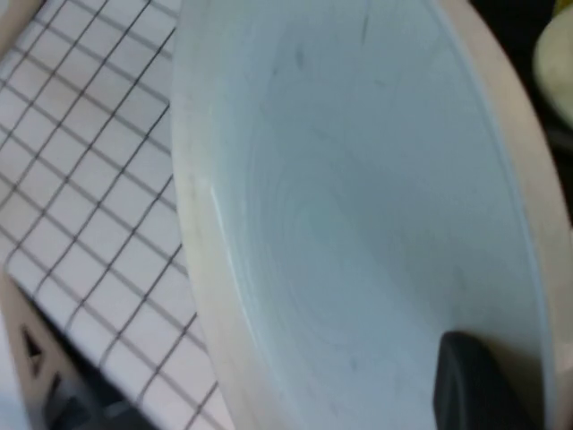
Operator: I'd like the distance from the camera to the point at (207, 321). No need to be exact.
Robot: 246 mm.
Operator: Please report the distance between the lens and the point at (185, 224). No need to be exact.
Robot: 246 mm.
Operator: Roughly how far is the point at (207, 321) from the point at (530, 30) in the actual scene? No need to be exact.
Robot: 312 mm.
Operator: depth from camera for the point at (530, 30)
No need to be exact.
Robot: 387 mm.
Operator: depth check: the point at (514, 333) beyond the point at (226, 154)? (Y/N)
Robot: N.
